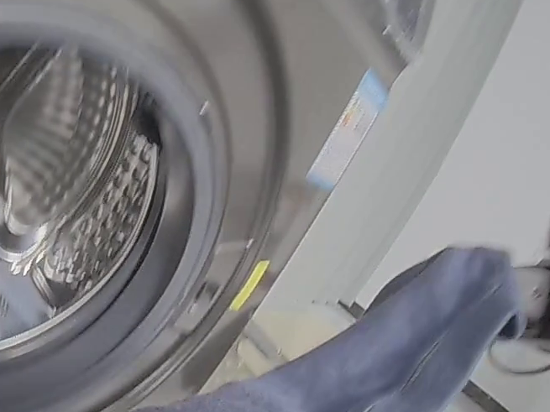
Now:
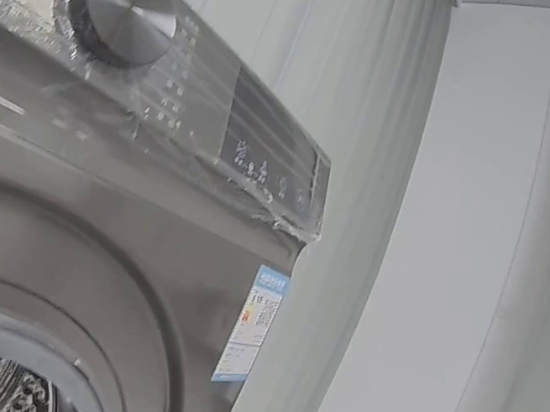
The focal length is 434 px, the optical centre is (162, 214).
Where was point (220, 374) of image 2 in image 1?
[313, 174]
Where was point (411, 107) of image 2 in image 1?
[498, 8]
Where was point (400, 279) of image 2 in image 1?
[459, 182]
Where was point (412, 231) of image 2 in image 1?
[479, 136]
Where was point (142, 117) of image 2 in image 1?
out of view
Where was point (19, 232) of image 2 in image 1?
out of view
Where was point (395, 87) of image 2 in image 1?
out of view
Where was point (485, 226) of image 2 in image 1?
out of view
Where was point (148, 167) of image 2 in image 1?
out of view
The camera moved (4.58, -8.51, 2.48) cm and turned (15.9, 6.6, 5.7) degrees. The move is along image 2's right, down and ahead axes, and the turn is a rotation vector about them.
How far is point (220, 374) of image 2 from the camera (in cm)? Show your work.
In image 1: (313, 174)
Lens distortion: too large to triangulate
Depth by eye ~ 37.8 cm
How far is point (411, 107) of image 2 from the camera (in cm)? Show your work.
In image 1: (498, 8)
Lens distortion: too large to triangulate
Depth by eye ~ 216.5 cm
